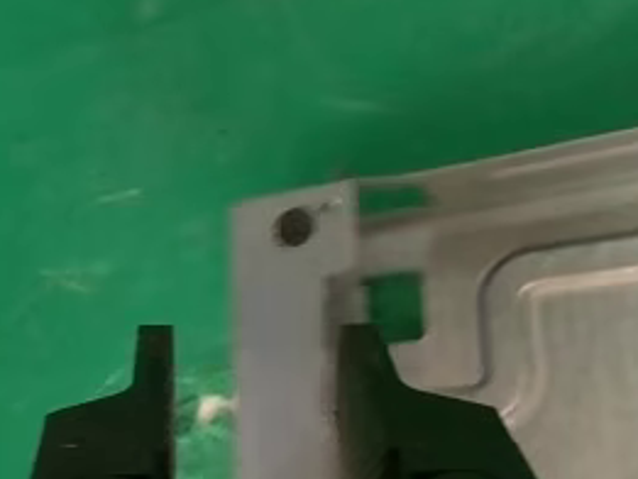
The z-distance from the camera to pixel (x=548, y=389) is 8 in.
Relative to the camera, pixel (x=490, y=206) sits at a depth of 8 in.
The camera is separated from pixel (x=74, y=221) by 10 in.
